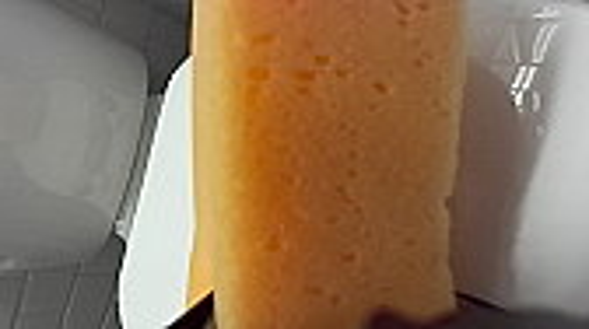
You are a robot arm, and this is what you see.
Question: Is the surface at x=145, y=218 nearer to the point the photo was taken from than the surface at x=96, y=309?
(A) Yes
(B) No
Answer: (A) Yes

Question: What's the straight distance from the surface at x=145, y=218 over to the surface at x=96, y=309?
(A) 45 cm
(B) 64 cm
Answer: (A) 45 cm

